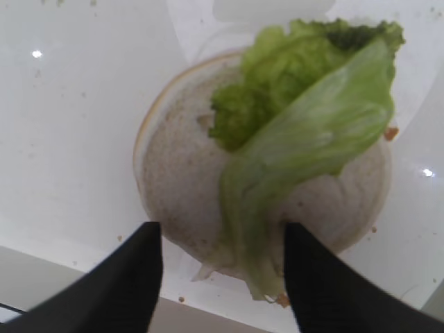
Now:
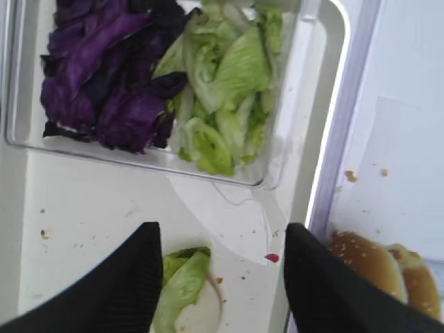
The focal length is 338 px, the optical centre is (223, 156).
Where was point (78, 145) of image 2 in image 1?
out of view
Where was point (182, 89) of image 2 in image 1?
out of view
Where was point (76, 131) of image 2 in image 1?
out of view
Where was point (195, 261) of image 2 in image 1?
[371, 62]
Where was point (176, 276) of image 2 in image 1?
[310, 93]
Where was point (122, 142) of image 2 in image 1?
out of view
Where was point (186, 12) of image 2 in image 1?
out of view
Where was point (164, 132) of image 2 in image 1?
out of view
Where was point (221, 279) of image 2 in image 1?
[390, 133]
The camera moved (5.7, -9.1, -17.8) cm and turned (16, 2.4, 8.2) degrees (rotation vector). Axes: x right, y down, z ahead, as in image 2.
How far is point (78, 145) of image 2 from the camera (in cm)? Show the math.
Same point in image 1: out of view, so can't triangulate
Estimated depth ≈ 29.1 cm
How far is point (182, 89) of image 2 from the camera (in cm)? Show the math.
Same point in image 1: out of view, so can't triangulate
Estimated depth ≈ 26.1 cm
